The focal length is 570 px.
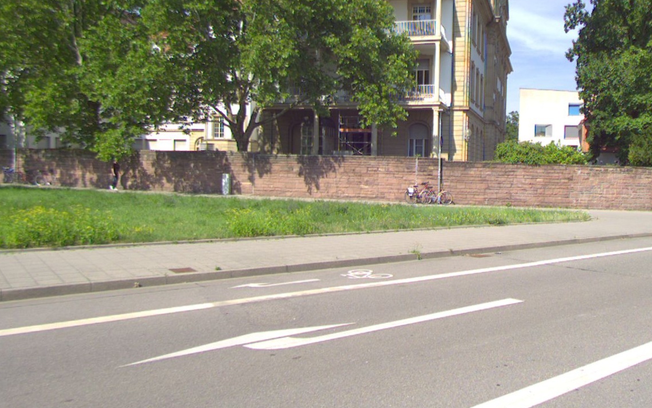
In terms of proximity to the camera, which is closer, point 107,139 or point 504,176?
point 504,176

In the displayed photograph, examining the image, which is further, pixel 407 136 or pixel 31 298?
pixel 407 136

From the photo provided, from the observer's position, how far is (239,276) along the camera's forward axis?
928 cm

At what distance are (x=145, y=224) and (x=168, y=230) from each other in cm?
94

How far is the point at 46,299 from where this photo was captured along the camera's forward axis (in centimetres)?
768

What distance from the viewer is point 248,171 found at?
32.2 m

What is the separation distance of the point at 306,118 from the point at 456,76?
11.4 metres

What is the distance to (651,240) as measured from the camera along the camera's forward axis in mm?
15037

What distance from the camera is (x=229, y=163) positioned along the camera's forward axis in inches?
1285

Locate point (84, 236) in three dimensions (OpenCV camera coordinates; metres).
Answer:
(-4.35, 0.56, 11.01)

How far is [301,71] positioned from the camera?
2914cm

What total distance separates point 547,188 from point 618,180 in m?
4.12

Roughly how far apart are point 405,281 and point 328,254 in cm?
231

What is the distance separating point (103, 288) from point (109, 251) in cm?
256

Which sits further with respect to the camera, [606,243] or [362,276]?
[606,243]

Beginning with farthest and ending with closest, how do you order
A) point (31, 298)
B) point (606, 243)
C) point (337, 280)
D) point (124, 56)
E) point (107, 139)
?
point (107, 139) → point (124, 56) → point (606, 243) → point (337, 280) → point (31, 298)

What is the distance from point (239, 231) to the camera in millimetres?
12660

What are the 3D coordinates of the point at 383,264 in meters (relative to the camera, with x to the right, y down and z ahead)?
(1.08, 1.08, 10.48)

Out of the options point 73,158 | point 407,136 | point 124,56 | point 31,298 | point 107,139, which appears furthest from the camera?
point 407,136

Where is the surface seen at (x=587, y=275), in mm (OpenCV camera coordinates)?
(4420, 1172, 9168)

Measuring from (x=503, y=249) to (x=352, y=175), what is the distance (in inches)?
682

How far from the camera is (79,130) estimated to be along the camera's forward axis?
36727 mm

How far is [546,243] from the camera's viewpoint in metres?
13.8
